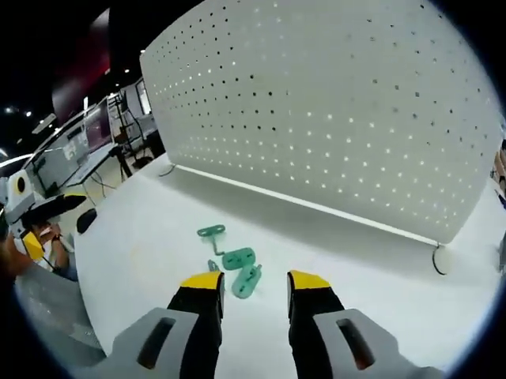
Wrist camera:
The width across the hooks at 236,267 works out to 2.6 cm.
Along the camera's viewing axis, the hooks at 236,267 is 20.3 cm out.
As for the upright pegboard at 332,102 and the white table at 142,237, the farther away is the white table.
